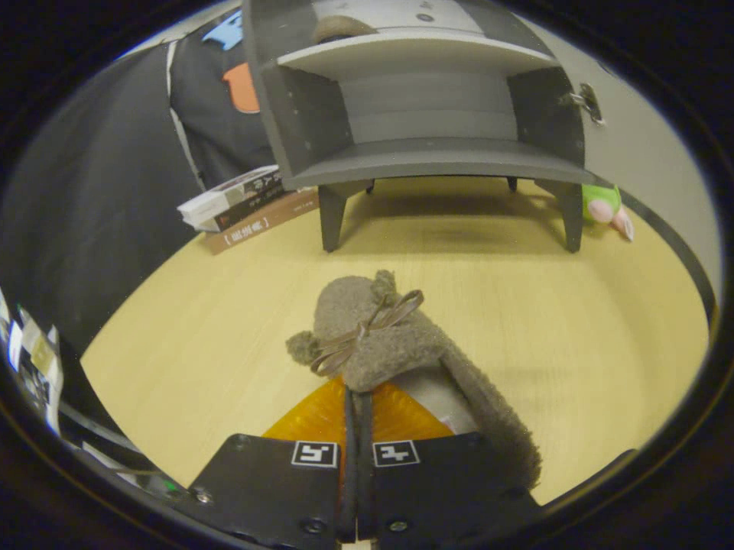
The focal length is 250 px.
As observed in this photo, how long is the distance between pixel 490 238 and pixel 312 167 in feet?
0.76

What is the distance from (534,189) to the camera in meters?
0.37

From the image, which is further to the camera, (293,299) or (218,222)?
(218,222)

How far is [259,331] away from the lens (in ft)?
0.77

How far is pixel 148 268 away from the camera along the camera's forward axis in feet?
2.09

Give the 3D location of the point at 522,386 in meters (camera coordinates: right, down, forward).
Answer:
(0.117, 0.092, 0.141)

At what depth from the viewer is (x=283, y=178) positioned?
9.35 inches

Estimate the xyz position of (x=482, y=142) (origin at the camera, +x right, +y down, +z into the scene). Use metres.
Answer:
(0.173, -0.227, 0.295)

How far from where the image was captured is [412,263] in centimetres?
27.1

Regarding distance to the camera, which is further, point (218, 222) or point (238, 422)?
point (218, 222)

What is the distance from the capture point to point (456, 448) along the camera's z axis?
60mm

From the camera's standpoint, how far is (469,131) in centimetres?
36.4

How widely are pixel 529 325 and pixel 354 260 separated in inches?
8.05

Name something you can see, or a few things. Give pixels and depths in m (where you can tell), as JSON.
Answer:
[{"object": "pale wooden tabletop", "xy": [544, 305], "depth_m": 0.190}, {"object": "thin ribbon bow", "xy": [362, 331]}]

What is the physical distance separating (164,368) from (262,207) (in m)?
0.36

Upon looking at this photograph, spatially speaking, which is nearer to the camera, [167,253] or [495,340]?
[495,340]

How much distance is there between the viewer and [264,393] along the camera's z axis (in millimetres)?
175

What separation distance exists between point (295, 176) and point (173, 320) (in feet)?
0.92
